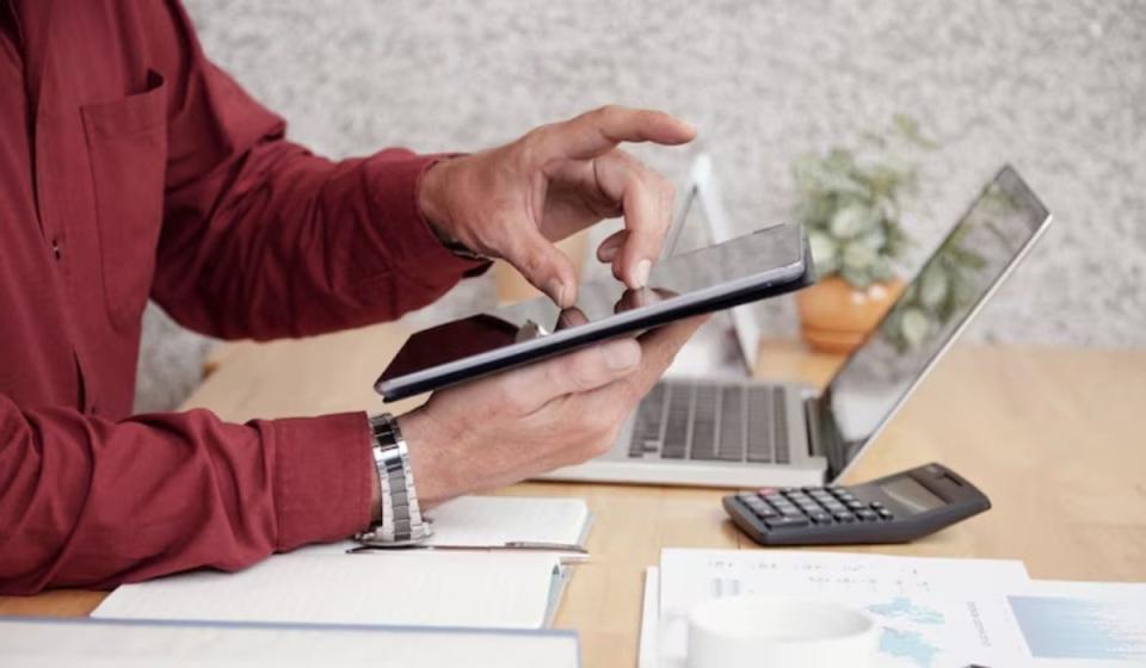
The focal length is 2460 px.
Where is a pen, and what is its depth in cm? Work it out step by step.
Pixel: (478, 548)
Opposite edges: (346, 550), (587, 550)
Size in the image = 587 - 346 = 241 px
Real size ~ 13.6 cm
Distance from the camera = focal length * real size / size in the image = 2460 * 13.6 / 241 = 138.8 cm
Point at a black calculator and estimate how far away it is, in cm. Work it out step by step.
Pixel: (857, 508)
Opposite edges: (733, 520), (986, 499)
Size in the image = sqrt((986 - 733)**2 + (520 - 499)**2) = 254 px
Real size ~ 14.9 cm
Distance from the camera = focal length * real size / size in the image = 2460 * 14.9 / 254 = 144.3 cm
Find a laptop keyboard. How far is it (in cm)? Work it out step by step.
Pixel: (712, 424)
Opposite edges: (635, 422), (787, 424)
Size in the image = sqrt((787 - 635)**2 + (424 - 422)**2) = 152 px
Real size ~ 10.3 cm
Distance from the camera = focal length * real size / size in the image = 2460 * 10.3 / 152 = 166.7 cm
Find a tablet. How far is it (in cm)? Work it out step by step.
Pixel: (601, 311)
Opposite edges: (375, 383), (808, 254)
Size in the image = sqrt((808 - 375)**2 + (383 - 254)**2) = 452 px
Real size ~ 24.3 cm
Distance from the camera = focal length * real size / size in the image = 2460 * 24.3 / 452 = 132.3 cm
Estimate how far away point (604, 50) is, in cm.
203.2
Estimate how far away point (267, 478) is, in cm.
134.7
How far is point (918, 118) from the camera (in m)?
2.01
